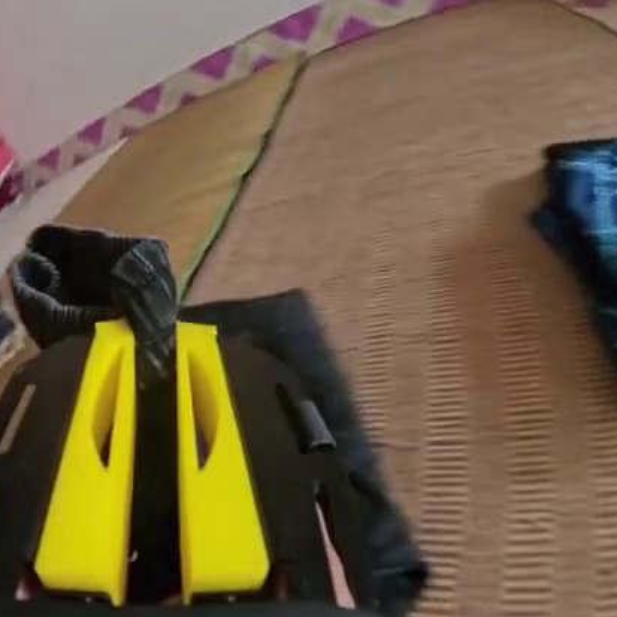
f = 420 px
Operator: Find the distance between pixel (344, 102) and pixel (203, 165). (in m) A rough figure will do. Answer in a sentence.
Robot: The segment joining pixel (344, 102) and pixel (203, 165) has a length of 0.5m.
Operator: What distance separates pixel (203, 165) from the camera (m)? A rough figure will do. Answer in a sentence.
Robot: Relative to the camera, pixel (203, 165) sits at a depth of 1.3m.
Operator: Can you tell how far pixel (448, 448) is from the camera (m)? A rough figure will do. Answer in a sentence.
Robot: Measured from the camera, pixel (448, 448) is 0.4m away.
Operator: What's the camera depth reading for pixel (81, 23) (m)? A rough figure will do. Answer in a sentence.
Robot: Looking through the camera, pixel (81, 23) is about 2.0m away.
Operator: I want to know how far pixel (178, 11) is from the camera. (in m) A rough figure will do. Answer in a sentence.
Robot: Looking through the camera, pixel (178, 11) is about 1.9m away.
